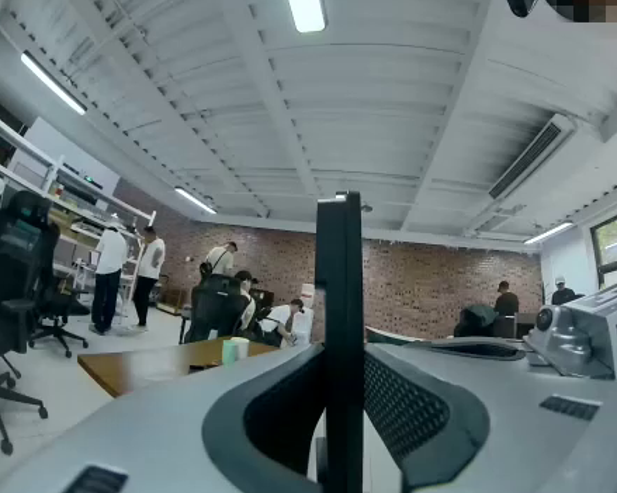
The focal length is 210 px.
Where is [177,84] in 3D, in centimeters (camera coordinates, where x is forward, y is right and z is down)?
(170.6, -142.1, -159.4)

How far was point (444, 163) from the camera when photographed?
209.4 cm

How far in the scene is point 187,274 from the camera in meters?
4.681

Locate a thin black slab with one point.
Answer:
(340, 351)

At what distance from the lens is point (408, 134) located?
1.852 metres

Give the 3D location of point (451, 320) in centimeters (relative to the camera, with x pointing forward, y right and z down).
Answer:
(325.3, 256.7, 144.4)

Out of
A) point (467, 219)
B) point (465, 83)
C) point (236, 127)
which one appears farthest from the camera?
point (467, 219)

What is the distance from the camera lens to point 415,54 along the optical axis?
3.483 ft

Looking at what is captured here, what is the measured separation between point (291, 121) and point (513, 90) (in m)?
2.142

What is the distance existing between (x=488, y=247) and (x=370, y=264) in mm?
2516

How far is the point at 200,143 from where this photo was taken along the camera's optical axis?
2560 mm

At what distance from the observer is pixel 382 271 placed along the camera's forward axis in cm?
385.3

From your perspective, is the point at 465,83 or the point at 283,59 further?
the point at 283,59

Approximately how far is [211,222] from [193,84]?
3717mm

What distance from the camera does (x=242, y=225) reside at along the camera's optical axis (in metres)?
4.779

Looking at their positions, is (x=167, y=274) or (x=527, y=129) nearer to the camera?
(x=527, y=129)

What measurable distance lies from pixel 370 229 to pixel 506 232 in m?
2.884

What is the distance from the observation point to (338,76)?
4.723ft
